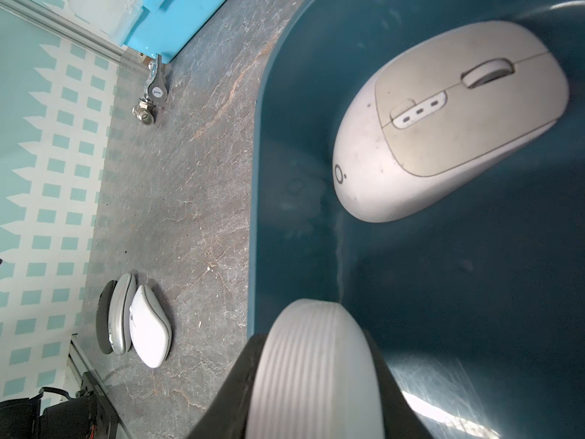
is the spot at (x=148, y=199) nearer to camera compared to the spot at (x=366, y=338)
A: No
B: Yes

A

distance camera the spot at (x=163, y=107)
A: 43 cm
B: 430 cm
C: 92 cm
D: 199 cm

A

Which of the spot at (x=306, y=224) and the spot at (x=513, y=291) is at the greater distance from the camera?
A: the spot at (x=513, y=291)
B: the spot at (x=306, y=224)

B

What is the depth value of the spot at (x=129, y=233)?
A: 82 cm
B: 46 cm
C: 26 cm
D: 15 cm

B

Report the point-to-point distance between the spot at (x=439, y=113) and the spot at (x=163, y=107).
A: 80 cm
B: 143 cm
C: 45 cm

C

